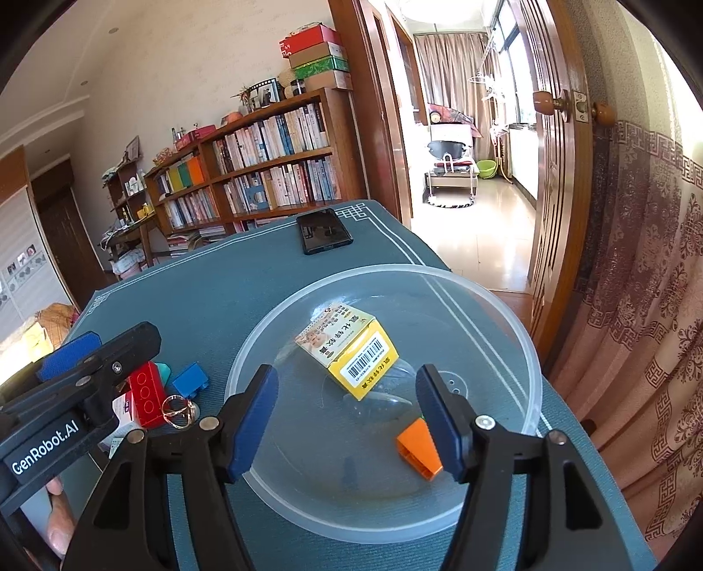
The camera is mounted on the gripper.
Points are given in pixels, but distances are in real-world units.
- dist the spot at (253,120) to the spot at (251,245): 95.9 cm
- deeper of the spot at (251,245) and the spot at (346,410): The spot at (251,245)
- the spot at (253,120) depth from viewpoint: 101.5 cm
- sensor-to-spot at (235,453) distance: 6.5 cm
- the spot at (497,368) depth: 17.6 cm
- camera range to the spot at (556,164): 50.1 cm
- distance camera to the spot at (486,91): 288.3 cm
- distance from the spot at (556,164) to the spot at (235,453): 85.7 cm
